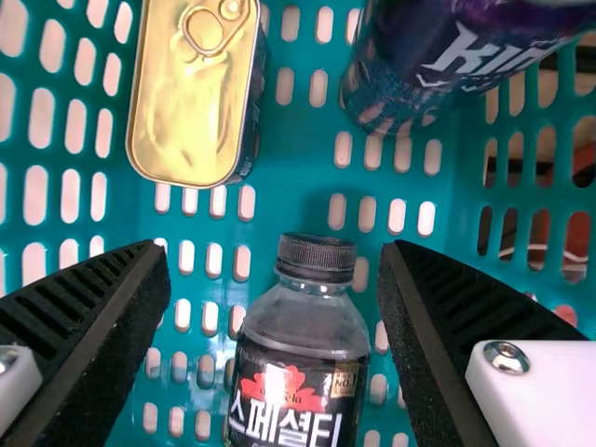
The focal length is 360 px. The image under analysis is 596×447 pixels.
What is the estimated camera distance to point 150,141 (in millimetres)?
173

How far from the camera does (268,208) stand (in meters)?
0.225

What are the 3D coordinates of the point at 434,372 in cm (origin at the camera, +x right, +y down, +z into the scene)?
(2.6, 3.0, 7.0)

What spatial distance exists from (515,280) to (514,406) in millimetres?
118

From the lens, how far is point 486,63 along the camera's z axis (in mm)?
89

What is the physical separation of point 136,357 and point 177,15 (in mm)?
151

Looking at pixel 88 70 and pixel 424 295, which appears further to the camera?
pixel 88 70

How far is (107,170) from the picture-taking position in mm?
197

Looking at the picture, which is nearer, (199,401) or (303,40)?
(303,40)

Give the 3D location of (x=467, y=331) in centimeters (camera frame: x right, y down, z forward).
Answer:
(3.7, 2.5, 7.9)

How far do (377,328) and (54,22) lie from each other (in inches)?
9.08

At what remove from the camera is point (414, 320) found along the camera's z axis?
0.276 ft

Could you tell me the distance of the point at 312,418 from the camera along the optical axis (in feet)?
0.520

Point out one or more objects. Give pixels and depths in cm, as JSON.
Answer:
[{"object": "gold rectangular tin", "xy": [191, 103], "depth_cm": 17.1}]

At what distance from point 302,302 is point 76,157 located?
130 millimetres

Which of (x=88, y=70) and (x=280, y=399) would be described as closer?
(x=280, y=399)

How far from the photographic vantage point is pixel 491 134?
0.181m

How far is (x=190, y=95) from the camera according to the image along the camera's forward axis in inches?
6.70
